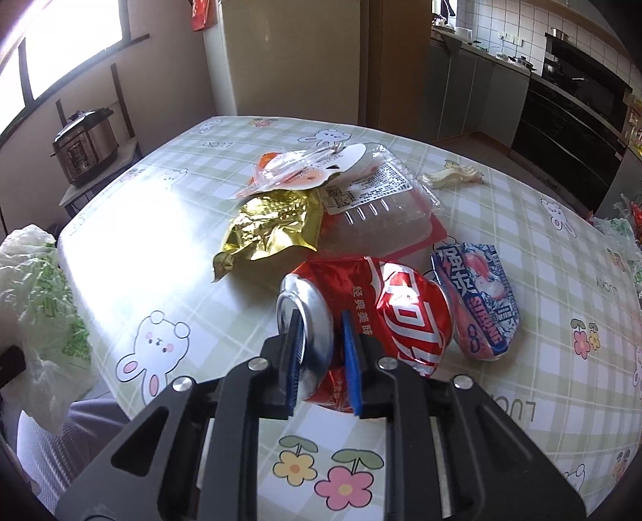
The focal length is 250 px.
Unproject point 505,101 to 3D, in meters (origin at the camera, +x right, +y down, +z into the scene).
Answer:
(1.434, -1.212, 1.221)

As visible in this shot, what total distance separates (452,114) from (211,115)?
147.0cm

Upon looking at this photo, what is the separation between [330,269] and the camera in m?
0.128

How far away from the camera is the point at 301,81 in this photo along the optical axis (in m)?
0.642

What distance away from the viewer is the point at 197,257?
0.255 meters

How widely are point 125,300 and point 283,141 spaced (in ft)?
1.245

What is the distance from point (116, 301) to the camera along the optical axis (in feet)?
0.713

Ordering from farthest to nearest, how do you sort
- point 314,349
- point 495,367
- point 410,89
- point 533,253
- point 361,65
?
point 410,89 > point 361,65 > point 533,253 > point 495,367 > point 314,349

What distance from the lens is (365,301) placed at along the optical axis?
124 mm

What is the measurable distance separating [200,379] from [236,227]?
0.447 ft

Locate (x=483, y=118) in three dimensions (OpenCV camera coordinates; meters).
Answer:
(1.349, -1.158, 1.482)

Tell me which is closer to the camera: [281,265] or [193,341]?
[193,341]

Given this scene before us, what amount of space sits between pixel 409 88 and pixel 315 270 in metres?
1.074

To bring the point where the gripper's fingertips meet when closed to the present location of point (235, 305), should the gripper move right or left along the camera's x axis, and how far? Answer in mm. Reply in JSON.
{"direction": "left", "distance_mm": 80}

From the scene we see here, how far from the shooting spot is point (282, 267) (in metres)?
0.242

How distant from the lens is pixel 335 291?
4.73 inches

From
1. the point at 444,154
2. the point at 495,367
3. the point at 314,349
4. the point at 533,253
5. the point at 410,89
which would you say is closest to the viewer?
the point at 314,349

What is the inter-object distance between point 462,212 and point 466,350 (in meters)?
0.203

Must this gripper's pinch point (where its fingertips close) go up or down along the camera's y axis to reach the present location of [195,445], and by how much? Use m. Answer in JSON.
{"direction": "down", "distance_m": 0.019}

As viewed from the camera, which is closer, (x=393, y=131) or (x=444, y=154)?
(x=444, y=154)

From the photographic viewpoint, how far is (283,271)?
24.0 centimetres

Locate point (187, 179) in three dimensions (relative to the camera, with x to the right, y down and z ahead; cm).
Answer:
(-23.3, -13.4, 37.0)

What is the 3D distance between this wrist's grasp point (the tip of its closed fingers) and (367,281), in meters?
0.034

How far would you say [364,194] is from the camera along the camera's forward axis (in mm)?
214

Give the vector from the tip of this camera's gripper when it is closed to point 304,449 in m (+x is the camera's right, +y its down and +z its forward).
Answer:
(-0.013, 0.102, 0.008)

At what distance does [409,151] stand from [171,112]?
118.5 cm

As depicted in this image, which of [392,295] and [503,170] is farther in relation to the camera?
[503,170]
